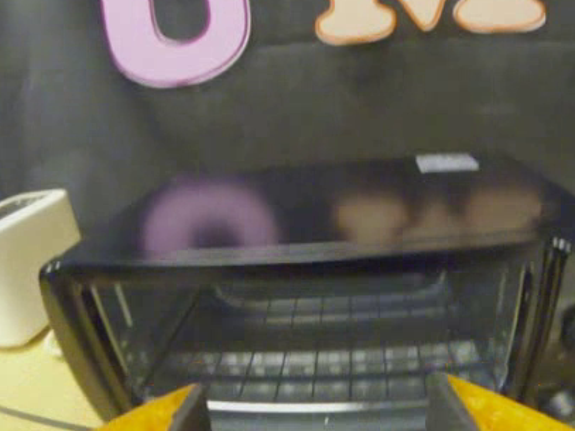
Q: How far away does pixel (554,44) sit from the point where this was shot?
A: approximately 22.8 in
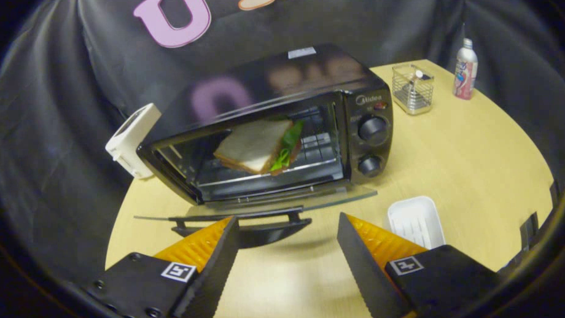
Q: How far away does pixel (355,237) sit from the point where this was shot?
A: approximately 4.3 in
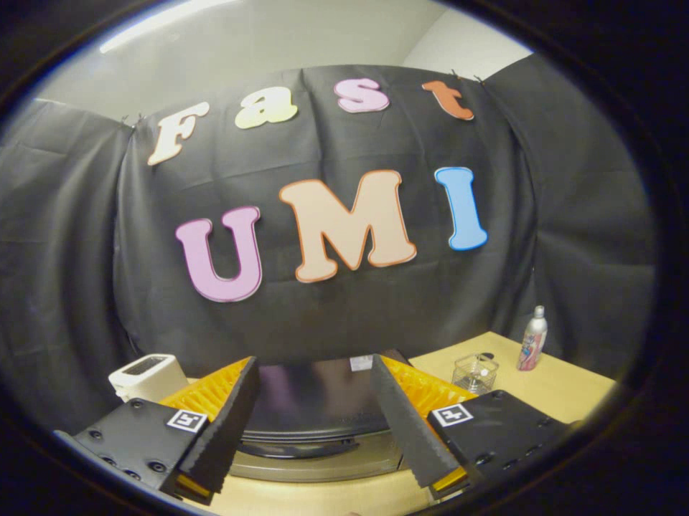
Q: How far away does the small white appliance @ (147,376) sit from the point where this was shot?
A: approximately 12.4 in
